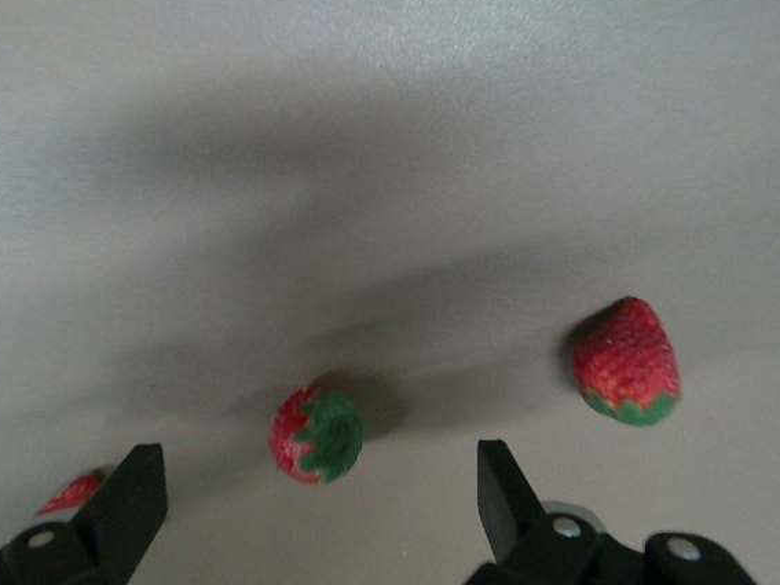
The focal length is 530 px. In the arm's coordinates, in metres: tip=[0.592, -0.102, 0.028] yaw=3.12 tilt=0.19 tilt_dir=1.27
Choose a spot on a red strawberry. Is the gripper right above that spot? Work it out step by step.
Red strawberry: at (623, 361)
Spot straight below the gripper: (326, 424)
Offset right in the image ~ 0.092 m
Offset up in the image ~ 0.027 m
Image right, in the arm's axes = (cos(yaw), sin(yaw)) = (cos(3.12), sin(3.12)) = (-1.000, 0.022)
Image up, in the arm's axes = (-sin(yaw), cos(yaw)) = (-0.022, -1.000)
Move = offset right * image right + offset up * image up = 0.092 * (-1.000, 0.022) + 0.027 * (-0.022, -1.000) = (-0.093, -0.025) m
Target = tip + move = (0.592, -0.102) + (-0.093, -0.025) = (0.499, -0.127) m
Distance to move = sqrt((-0.093)**2 + (-0.025)**2) = 0.096 m
Lined up (within 0.02 m)? 0.096 >= 0.02, so no
